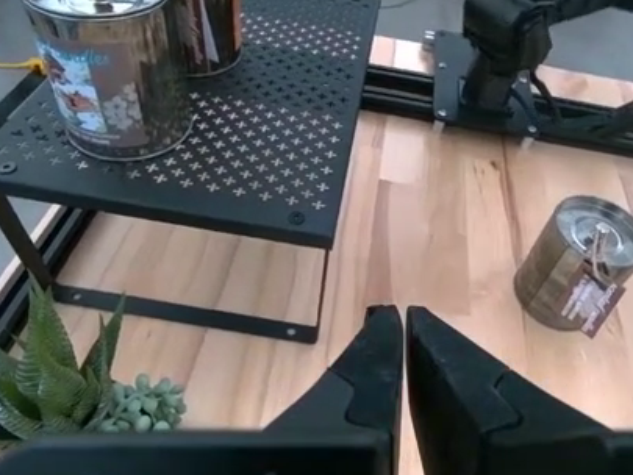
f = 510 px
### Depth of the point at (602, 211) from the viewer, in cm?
38.1 centimetres

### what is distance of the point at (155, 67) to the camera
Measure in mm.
290 millimetres

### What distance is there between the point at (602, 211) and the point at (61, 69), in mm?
380 millimetres

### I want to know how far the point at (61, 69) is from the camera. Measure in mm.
278 millimetres

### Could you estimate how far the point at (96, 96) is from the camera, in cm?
28.5 centimetres

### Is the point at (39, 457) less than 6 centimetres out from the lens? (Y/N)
Y

